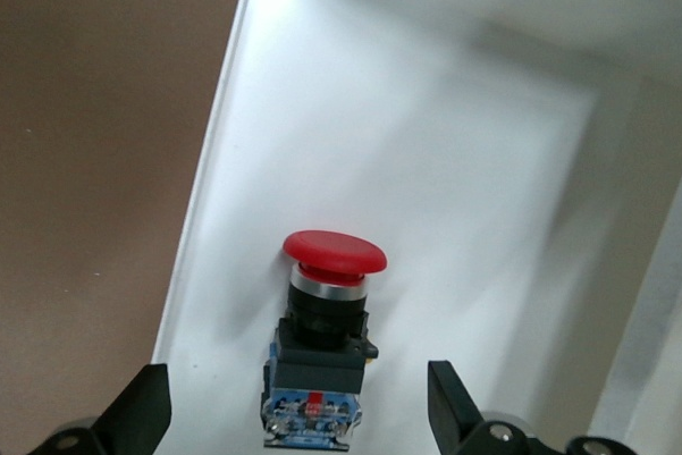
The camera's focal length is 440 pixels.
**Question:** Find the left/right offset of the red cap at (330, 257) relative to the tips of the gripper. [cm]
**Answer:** 1.2cm to the right

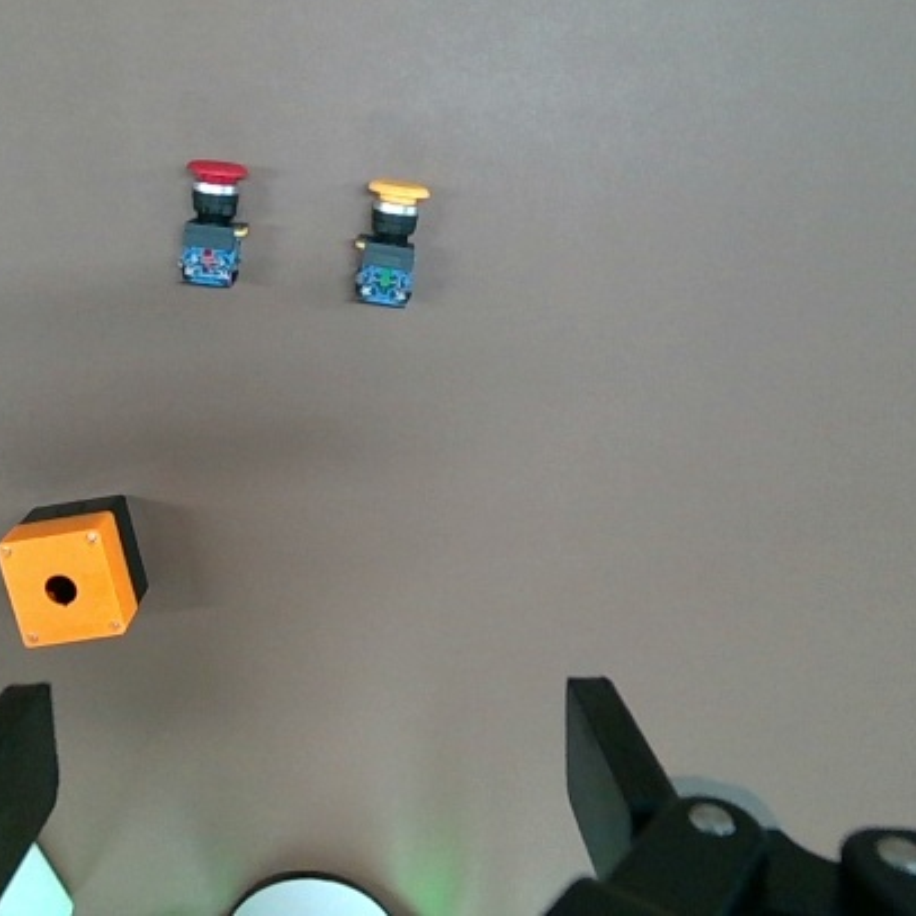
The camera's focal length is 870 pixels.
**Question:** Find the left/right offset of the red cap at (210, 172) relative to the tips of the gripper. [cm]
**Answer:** 8.3cm to the left

